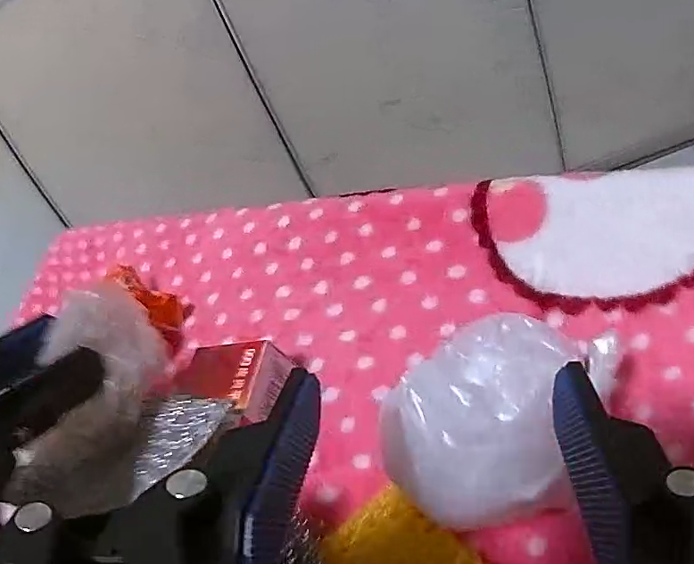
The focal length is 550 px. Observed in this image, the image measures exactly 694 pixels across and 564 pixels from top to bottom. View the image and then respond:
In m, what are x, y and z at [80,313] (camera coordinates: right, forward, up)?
(-0.091, 0.171, -0.012)

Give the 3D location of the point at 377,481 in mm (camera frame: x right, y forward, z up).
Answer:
(9, 182, -69)

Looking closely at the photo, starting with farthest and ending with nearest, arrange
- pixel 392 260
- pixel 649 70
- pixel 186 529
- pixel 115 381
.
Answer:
pixel 649 70
pixel 392 260
pixel 115 381
pixel 186 529

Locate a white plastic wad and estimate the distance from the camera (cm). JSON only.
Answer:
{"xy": [479, 425], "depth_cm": 13.1}

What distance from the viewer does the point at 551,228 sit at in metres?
0.213

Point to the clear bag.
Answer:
[113, 335]

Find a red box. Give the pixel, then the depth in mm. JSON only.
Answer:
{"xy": [243, 371], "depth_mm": 206}

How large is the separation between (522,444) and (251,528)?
0.255 ft

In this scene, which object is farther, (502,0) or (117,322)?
(502,0)

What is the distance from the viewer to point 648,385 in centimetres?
16.0

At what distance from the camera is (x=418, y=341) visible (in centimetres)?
21.4

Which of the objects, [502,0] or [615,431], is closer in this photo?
[615,431]

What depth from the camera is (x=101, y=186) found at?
0.792 m

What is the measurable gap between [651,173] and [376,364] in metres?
0.140

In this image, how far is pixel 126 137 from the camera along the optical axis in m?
0.745

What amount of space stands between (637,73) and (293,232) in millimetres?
730

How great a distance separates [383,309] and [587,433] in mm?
144

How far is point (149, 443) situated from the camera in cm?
18.0

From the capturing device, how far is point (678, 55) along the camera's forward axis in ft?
2.347

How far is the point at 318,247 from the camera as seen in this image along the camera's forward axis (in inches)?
10.49
